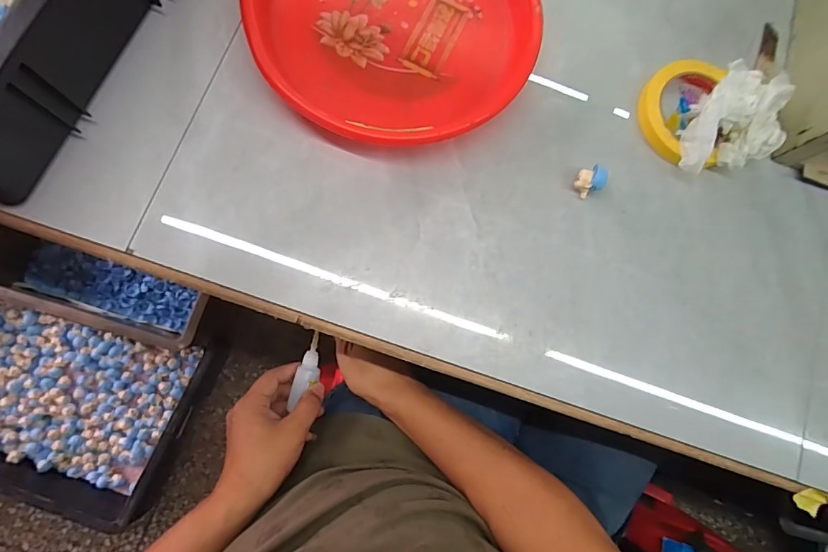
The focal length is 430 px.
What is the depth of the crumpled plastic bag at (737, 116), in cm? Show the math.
Edges: (677, 132), (785, 132)
True span ≈ 10.1 cm
Span in pixels = 785 - 677 = 108 px
Depth = focal length * true span / span in pixels = 430 * 10.1 / 108 = 40.2 cm
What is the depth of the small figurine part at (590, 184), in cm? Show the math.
Edges: (574, 189), (607, 170)
True span ≈ 3.5 cm
Span in pixels = sqrt((607 - 574)^2 + (189 - 170)^2) = 38 px
Depth = focal length * true span / span in pixels = 430 * 3.5 / 38 = 39.6 cm
